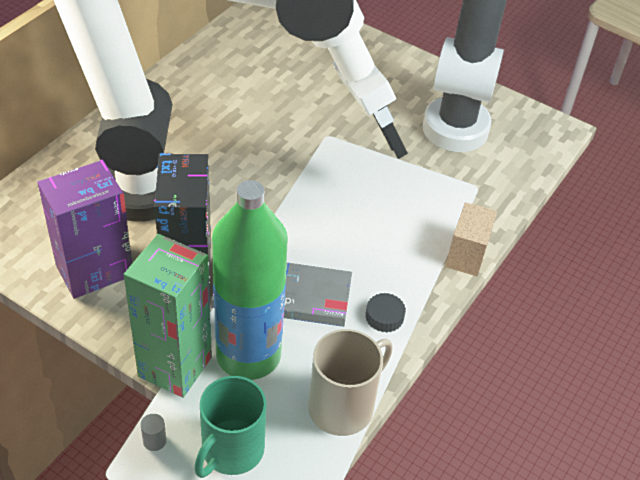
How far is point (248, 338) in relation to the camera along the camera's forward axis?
3.967 feet

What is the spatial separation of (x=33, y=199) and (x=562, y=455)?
1291mm

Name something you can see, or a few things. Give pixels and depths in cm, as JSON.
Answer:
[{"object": "box", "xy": [87, 227], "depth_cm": 126.6}]

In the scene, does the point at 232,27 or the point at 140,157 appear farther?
the point at 232,27

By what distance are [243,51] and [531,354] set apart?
1.056 m

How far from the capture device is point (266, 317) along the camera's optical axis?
3.894ft

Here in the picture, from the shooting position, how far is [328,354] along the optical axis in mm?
1230

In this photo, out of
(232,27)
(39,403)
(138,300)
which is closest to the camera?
(138,300)

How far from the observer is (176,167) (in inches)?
50.87

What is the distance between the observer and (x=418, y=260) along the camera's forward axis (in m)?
1.434

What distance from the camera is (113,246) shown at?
4.321 feet

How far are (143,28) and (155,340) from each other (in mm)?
650

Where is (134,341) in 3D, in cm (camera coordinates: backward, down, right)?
(-121.0, 12.6, -23.0)

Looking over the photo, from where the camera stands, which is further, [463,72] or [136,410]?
[136,410]

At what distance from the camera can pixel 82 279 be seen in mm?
1330

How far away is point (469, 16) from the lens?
1.455 m

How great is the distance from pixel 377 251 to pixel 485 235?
0.535 feet

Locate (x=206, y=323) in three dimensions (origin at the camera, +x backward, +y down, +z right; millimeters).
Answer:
(-1227, 105, -143)
